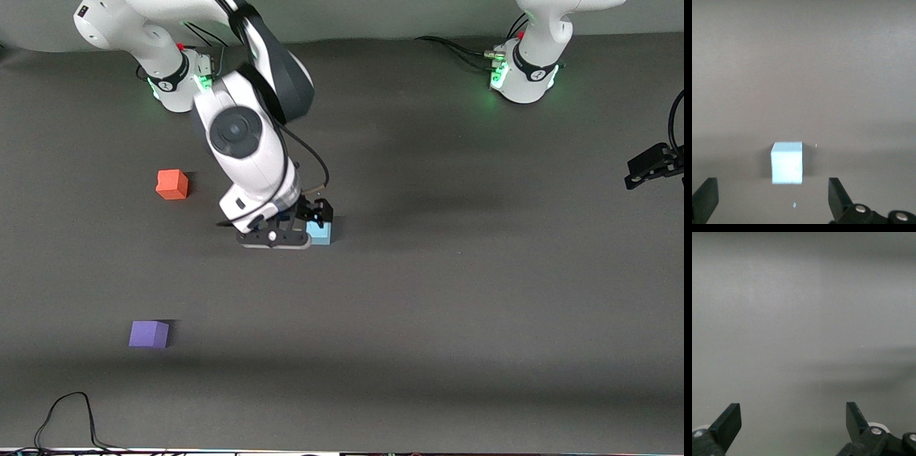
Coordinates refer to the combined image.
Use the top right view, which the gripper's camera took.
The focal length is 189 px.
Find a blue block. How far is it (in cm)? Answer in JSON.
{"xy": [787, 162], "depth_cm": 33.8}
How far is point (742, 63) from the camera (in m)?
0.374
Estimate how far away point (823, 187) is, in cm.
40.6
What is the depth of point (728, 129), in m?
0.398
